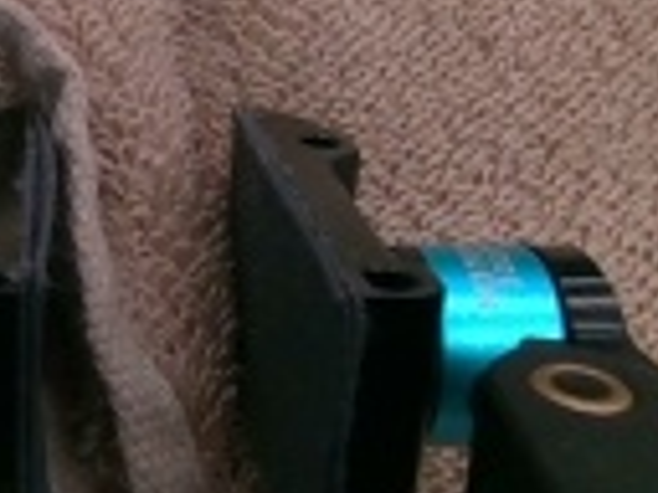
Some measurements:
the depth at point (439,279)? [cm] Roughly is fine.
Roughly 8 cm from the viewpoint.

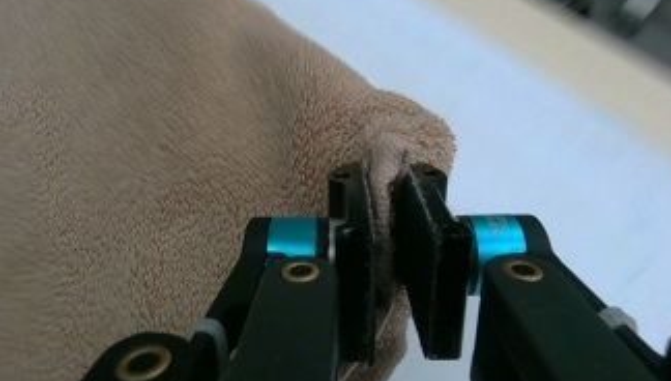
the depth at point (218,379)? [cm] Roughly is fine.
Roughly 6 cm from the viewpoint.

